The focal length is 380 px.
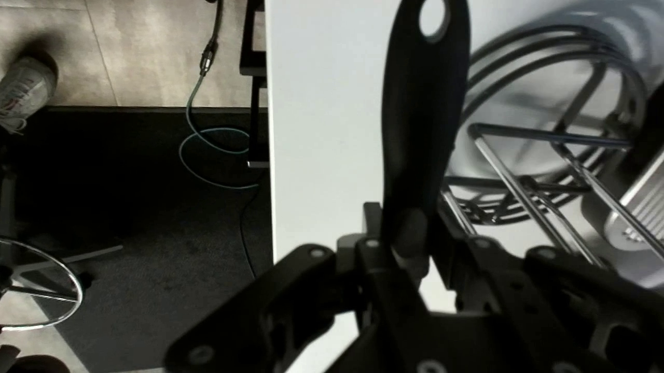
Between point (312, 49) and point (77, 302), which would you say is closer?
point (312, 49)

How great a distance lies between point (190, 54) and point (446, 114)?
1.077 metres

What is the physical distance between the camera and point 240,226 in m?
1.520

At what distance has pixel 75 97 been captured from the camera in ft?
3.582

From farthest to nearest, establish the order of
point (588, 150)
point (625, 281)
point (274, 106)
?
point (588, 150), point (274, 106), point (625, 281)

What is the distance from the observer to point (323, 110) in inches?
10.26

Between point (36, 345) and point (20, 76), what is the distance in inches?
59.01

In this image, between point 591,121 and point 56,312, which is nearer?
point 591,121

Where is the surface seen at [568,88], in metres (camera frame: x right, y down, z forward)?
(0.171, -0.073, 0.279)

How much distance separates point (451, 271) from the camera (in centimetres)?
13.7

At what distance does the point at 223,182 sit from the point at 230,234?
274 millimetres

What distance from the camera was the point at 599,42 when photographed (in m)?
0.246

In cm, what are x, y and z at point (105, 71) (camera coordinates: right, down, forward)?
(-63.6, -32.3, 105.7)

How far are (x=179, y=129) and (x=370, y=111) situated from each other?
107.3 centimetres

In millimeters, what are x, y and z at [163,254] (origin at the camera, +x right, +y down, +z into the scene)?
(-700, 270, 1553)

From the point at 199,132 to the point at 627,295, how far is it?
48.68 inches

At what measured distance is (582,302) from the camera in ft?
0.360

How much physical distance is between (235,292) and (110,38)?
1194 millimetres

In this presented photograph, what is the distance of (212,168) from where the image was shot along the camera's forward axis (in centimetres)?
131.1

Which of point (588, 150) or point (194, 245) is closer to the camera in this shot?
point (588, 150)

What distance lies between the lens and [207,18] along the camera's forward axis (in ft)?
3.294

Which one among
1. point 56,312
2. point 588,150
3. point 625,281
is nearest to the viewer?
point 625,281

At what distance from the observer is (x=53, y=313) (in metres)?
1.588
